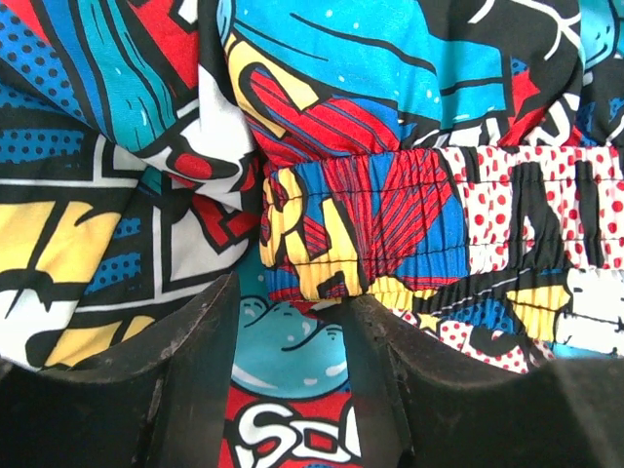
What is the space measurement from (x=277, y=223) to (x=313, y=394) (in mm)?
77

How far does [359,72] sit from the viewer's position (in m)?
0.117

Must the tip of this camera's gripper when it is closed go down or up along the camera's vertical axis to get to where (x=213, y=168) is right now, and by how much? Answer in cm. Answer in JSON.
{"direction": "up", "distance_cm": 3.9}

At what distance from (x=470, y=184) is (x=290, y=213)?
5.5 cm

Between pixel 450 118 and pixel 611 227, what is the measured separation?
0.207 feet

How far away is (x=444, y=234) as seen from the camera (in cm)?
12.7

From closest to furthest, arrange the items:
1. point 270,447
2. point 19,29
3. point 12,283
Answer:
point 19,29 → point 12,283 → point 270,447

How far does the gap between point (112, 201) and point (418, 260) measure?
0.105 meters

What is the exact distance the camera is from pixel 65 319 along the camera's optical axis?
0.142 metres

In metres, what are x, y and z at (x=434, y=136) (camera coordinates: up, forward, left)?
(0.029, 0.128, -0.037)

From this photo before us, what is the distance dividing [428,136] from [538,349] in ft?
0.270

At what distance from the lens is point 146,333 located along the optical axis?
0.092 meters

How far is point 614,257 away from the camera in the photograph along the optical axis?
0.137 metres

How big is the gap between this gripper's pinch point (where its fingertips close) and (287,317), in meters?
0.024

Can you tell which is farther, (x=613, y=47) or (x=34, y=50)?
(x=613, y=47)

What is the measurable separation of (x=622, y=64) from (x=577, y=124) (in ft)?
0.084

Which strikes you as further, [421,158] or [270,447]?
[270,447]

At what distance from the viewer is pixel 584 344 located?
0.468 ft

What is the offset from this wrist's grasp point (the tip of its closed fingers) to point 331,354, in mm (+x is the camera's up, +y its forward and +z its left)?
(-29, 19, -16)

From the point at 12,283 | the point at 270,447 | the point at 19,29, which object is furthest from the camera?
the point at 270,447

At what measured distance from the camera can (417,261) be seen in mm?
127

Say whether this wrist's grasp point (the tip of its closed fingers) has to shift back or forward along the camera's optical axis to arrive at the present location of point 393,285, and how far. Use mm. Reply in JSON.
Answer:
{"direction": "back", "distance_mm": 21}

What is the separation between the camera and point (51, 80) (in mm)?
117

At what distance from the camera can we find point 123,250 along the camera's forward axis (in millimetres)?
148

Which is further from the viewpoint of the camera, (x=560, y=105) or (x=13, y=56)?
(x=560, y=105)

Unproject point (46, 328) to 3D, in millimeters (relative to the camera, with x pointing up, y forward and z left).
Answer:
(-32, 140, 92)

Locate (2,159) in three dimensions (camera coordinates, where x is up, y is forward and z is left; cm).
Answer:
(2.3, 12.7, 9.7)
